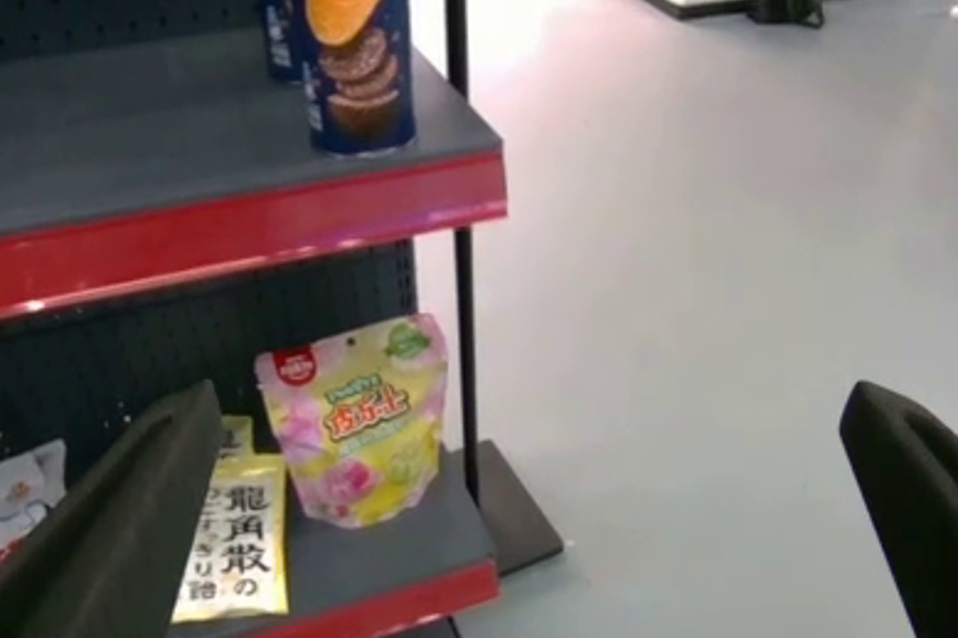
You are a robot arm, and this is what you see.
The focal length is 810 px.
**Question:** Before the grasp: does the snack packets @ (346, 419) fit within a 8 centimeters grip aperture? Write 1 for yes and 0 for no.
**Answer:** 0

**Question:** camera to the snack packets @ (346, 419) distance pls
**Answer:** Its depth is about 750 millimeters.

